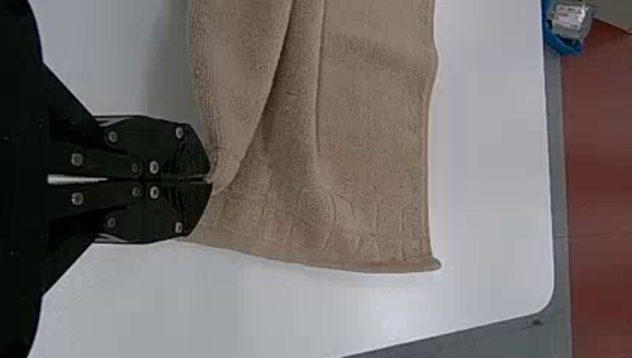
Prompt: At what distance from the camera does the towel at (373, 134) appear? A rough figure will do. Say it as you would aloud.
Response: thirty centimetres

Prompt: Is pixel (476, 239) or is pixel (136, 279) the farther one from the camera?
Response: pixel (476, 239)

Prompt: Can you tell me whether pixel (518, 63) or pixel (279, 107) is closer to the camera?
Response: pixel (279, 107)

Prompt: Check whether the distance from the camera to pixel (113, 83) exceeds 40 centimetres.
Response: no

